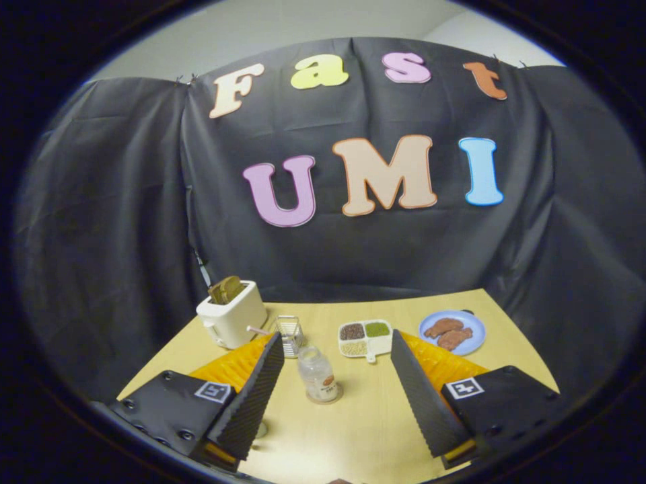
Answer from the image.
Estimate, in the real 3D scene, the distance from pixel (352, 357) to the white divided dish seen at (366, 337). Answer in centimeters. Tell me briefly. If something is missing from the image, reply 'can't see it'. Just about 8.9 cm.
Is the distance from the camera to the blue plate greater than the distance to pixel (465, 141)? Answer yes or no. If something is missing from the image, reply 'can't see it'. no
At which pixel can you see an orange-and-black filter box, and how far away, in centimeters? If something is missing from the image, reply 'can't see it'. can't see it
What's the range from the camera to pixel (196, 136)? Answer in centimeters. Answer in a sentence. I'd say 83.0 cm.
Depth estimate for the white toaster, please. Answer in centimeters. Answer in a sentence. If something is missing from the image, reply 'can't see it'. It's roughly 53.8 cm from the lens.
